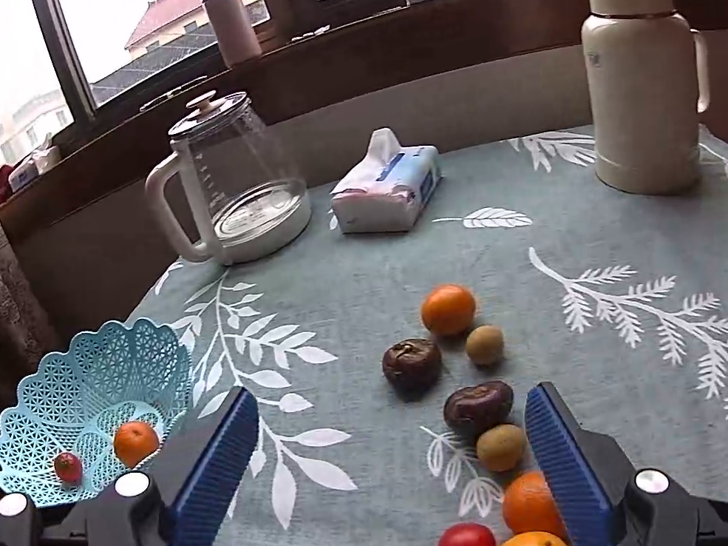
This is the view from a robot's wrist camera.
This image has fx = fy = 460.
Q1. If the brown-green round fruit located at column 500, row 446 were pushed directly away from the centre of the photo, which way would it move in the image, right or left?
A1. Right

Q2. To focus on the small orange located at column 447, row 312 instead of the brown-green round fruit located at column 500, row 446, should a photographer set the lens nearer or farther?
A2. Farther

